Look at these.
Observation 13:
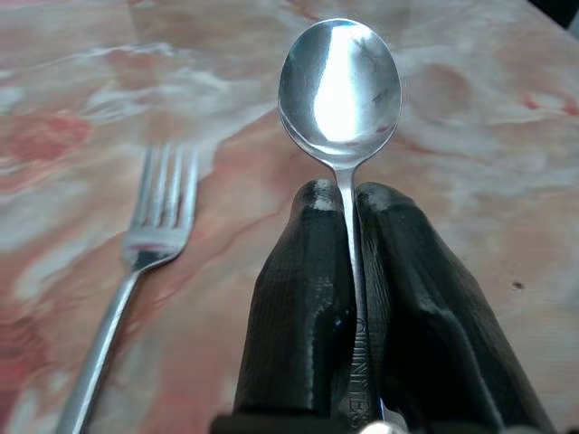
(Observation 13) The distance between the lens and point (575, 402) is 9.8 centimetres.
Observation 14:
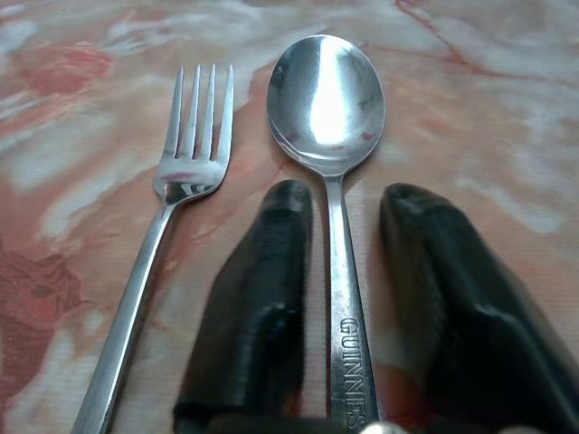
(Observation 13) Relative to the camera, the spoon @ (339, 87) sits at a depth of 12.2 centimetres.
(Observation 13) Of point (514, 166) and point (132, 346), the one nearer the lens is point (132, 346).
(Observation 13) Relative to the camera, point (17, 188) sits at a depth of 14.9 centimetres.
